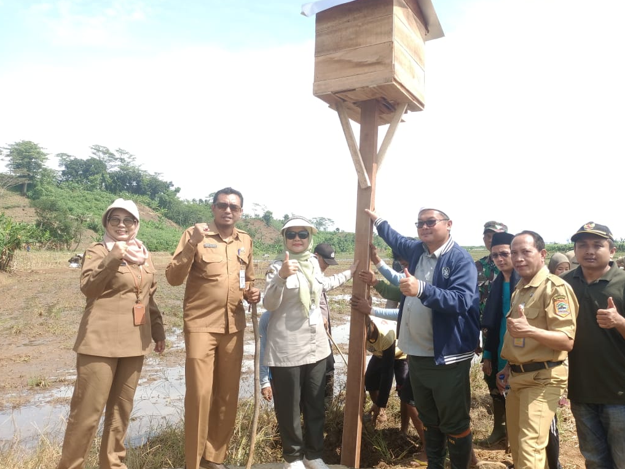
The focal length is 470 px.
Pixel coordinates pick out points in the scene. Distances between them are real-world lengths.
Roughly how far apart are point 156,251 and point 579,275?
39.8 m

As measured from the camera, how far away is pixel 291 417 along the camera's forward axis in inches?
136

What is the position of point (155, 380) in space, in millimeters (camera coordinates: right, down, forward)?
(-2611, 2431, 7957)

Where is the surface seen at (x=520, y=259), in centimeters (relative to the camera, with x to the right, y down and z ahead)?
(136, 16, 302)

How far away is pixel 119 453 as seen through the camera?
343 centimetres

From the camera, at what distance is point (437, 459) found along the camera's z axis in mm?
3400

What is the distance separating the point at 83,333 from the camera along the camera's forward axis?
10.5 ft

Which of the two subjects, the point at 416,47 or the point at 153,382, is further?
the point at 153,382

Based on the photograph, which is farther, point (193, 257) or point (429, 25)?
point (429, 25)

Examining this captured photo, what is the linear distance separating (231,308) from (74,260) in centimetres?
2604

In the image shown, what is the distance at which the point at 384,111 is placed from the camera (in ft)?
13.7

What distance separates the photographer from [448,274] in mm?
3264

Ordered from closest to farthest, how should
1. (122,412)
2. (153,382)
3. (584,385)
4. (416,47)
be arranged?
(584,385) < (122,412) < (416,47) < (153,382)

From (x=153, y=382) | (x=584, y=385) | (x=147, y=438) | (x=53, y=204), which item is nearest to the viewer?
(x=584, y=385)

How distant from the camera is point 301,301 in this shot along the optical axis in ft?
11.4

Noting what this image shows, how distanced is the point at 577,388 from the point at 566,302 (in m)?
0.57

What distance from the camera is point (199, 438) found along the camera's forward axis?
337cm

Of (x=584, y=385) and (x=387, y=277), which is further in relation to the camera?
(x=387, y=277)

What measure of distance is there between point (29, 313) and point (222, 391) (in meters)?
12.0

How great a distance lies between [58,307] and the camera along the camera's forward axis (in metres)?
13.9

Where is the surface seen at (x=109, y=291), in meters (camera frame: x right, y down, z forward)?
(-1.40, 0.39, 3.29)

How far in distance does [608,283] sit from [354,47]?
2484 mm

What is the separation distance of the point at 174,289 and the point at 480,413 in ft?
54.1
